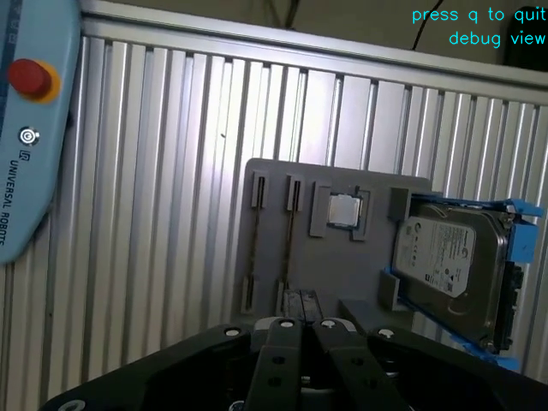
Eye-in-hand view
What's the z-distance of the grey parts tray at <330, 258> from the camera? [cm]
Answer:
37.0 cm
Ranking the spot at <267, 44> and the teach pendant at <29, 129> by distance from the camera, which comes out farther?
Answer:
The spot at <267, 44>
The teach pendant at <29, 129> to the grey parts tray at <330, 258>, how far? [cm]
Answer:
31.6 cm
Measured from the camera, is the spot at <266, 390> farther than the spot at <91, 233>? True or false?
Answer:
False
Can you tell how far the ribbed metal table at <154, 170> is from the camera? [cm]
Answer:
35.1 cm
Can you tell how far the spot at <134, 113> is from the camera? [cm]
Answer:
34.4 cm
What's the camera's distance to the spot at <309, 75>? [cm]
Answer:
35.8 cm
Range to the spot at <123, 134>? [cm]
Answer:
34.4 cm
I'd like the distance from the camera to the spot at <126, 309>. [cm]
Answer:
36.0 cm
